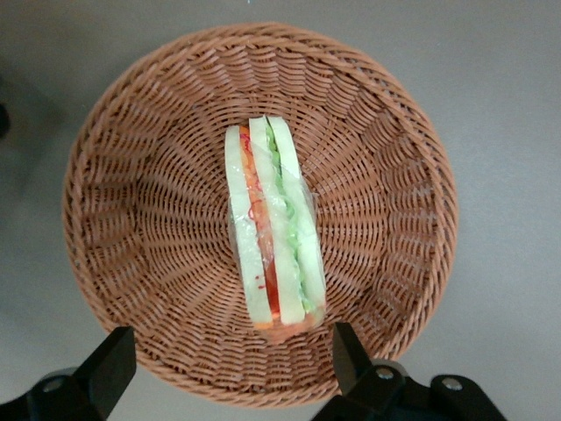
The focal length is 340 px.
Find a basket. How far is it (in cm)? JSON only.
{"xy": [131, 219], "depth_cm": 29.6}
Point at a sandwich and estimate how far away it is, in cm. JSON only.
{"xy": [273, 237], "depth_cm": 20.0}
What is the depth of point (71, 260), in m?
0.265
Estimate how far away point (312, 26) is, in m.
0.270
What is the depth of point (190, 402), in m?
0.348
